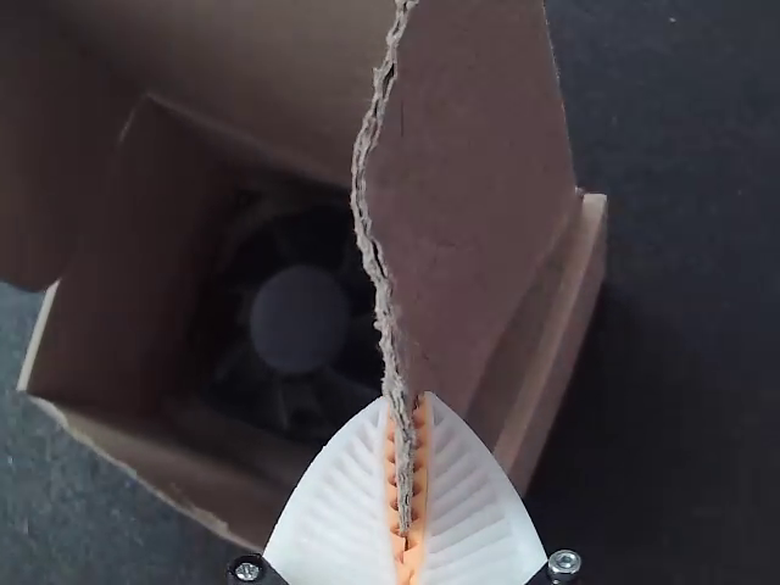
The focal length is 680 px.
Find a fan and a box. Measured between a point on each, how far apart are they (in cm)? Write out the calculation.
Fan: pixel (296, 368), depth ≈ 25.6 cm
Box: pixel (144, 109), depth ≈ 23.5 cm
Difference in the image plane ≈ 11.8 cm
Depth difference = 25.6 − 23.5 = 2.1 cm
Total distance = √(difference in the image plane² + depth difference²) = √(11.8² + 2.1²) = 12.0 cm
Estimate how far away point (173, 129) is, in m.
0.252
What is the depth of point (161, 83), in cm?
22.1
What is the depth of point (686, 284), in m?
0.244
